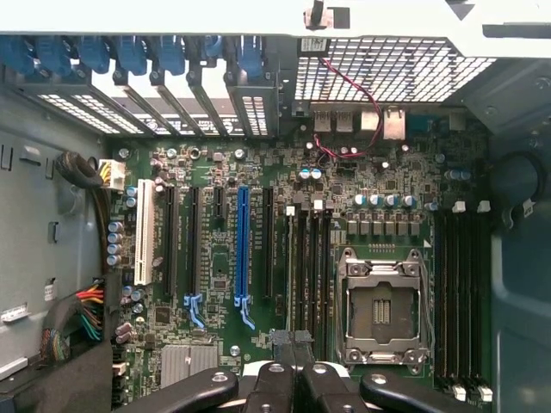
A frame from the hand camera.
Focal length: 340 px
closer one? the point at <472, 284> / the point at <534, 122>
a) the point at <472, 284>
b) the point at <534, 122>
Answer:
b) the point at <534, 122>
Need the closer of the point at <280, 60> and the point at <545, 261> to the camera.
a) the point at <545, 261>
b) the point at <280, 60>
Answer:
b) the point at <280, 60>
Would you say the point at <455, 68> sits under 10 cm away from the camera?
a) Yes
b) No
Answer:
b) No
